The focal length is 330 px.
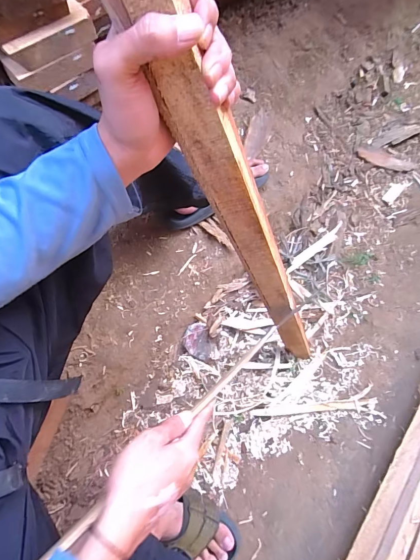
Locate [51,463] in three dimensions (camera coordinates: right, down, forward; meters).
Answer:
(-0.310, 0.359, 0.645)

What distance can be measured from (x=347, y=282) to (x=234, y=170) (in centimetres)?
62.1

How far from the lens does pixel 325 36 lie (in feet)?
3.306

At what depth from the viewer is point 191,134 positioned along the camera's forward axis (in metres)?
0.267

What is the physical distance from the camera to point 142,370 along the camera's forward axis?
2.295 ft

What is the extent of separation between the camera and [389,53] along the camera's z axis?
1.062m

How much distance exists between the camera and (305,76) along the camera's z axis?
3.177ft

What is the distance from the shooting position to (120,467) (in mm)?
308

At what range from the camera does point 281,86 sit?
3.103 ft

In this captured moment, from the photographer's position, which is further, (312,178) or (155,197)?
(312,178)

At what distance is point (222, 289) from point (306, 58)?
76.0 cm

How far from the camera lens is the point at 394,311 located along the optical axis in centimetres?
75.8

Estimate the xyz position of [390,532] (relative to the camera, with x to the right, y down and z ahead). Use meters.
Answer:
(0.261, 0.365, 0.479)

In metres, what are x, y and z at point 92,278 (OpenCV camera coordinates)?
(-0.144, -0.002, 0.406)

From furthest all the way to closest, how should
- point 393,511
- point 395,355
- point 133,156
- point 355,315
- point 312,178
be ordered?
point 312,178 → point 355,315 → point 395,355 → point 393,511 → point 133,156

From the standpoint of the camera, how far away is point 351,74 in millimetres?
1023

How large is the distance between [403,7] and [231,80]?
1.229m

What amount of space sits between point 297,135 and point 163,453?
33.87 inches

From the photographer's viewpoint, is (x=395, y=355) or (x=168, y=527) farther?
(x=395, y=355)

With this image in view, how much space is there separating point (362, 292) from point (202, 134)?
0.677m

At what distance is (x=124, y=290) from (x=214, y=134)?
1.605 feet

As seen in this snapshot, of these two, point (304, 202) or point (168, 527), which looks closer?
point (168, 527)

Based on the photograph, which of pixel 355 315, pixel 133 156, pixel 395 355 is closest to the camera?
pixel 133 156
